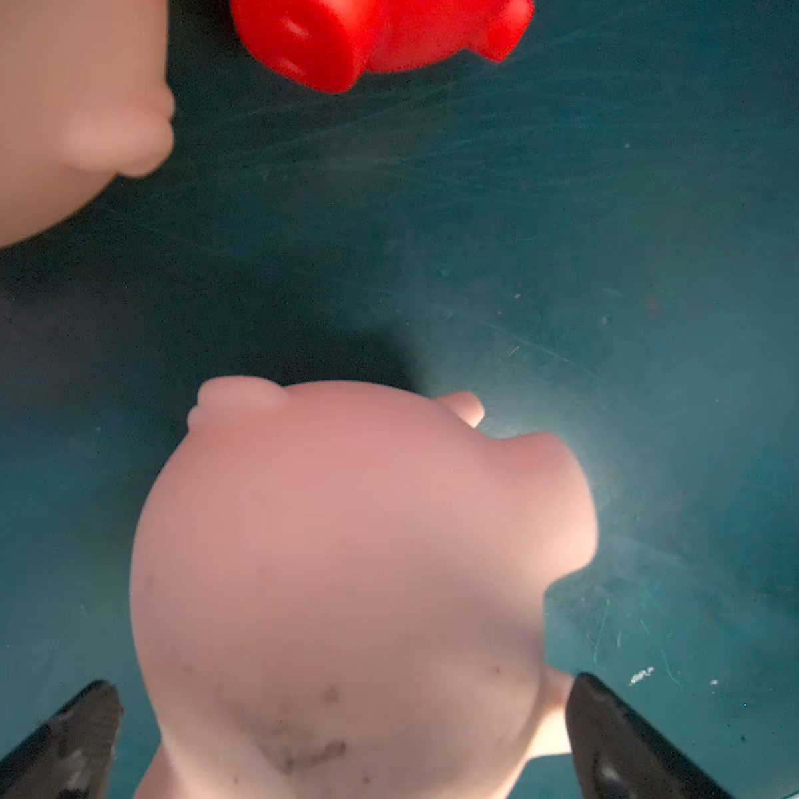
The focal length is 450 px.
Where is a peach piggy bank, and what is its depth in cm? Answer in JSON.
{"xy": [353, 544], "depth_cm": 8.2}
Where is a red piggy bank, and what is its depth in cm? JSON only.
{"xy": [317, 40], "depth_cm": 9.3}
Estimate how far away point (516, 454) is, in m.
0.100
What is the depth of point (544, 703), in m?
0.089
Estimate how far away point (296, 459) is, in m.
0.091
